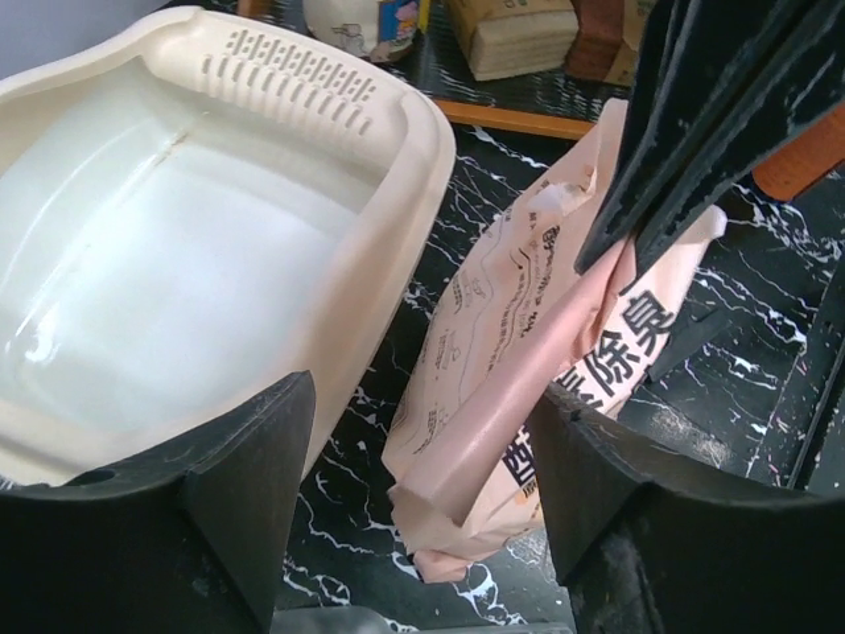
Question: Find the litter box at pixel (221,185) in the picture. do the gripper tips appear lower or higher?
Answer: Lower.

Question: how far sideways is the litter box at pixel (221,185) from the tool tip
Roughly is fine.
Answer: 18 centimetres left.

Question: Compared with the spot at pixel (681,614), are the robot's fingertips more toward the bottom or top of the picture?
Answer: Top.

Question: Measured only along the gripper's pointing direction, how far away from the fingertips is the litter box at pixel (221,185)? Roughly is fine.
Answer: Approx. 30 centimetres.

